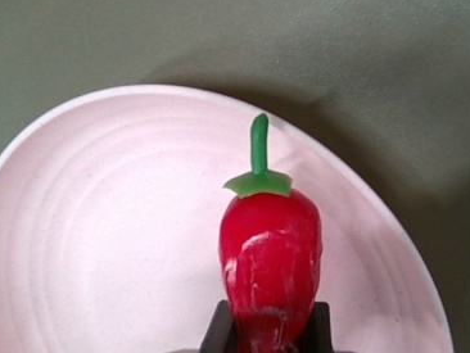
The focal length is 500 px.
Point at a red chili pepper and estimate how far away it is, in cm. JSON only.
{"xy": [269, 230], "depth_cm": 13.1}
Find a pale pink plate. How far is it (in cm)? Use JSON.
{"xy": [91, 262], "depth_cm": 20.6}
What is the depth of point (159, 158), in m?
0.18
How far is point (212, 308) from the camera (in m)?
0.19
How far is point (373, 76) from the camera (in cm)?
16.7
